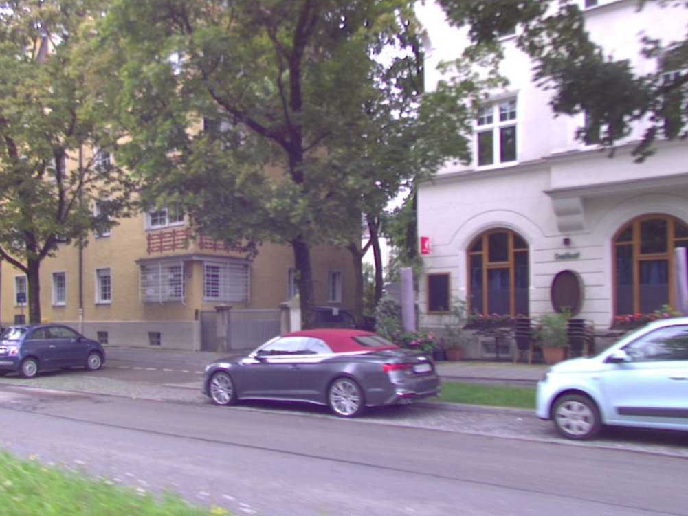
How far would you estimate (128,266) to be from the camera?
29.6 metres

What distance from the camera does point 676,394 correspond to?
8.62 meters

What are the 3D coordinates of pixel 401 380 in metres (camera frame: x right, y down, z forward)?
(0.88, 1.89, 10.95)

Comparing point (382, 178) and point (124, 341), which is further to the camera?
point (124, 341)

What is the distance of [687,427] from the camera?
28.1 ft

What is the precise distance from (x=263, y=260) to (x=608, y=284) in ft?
52.9

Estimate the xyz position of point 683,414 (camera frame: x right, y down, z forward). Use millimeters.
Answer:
(3949, 1813, 8579)

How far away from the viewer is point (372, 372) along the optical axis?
10.8 meters

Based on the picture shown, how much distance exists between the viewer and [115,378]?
1837cm

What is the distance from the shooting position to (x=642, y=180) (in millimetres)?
17693

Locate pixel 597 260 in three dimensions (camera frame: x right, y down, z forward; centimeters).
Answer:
(645, 11, 1879)

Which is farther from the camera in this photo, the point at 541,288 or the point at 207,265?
the point at 207,265

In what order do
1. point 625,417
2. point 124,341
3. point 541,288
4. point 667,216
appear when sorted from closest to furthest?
point 625,417
point 667,216
point 541,288
point 124,341

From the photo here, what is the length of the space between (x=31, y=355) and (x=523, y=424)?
44.6 ft

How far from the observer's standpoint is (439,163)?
14.1m

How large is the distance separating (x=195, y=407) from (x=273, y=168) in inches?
240

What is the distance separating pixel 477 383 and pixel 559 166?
21.7 feet

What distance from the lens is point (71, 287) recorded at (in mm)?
32025

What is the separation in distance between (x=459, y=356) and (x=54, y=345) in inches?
463

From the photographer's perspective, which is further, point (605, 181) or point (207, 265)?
point (207, 265)

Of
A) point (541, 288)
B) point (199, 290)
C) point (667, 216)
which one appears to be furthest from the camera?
point (199, 290)

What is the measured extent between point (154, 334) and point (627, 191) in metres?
18.6

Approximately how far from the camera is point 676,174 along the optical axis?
57.4 ft
